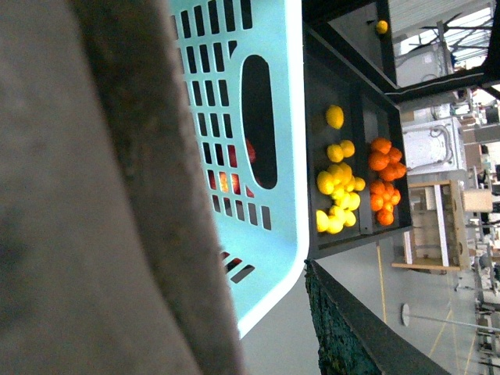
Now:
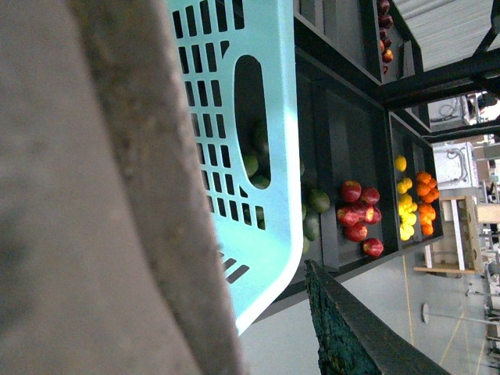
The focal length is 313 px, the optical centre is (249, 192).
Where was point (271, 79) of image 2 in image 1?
moved
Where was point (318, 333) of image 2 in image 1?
on the gripper
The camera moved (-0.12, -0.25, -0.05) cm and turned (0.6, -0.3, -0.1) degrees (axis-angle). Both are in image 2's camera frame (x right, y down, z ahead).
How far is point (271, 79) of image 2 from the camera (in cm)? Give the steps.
In image 1: it moved, so can't triangulate
Depth ≈ 22.3 cm
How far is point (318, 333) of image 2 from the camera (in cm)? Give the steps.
In image 1: it moves with the camera, so can't triangulate
Depth ≈ 8.7 cm
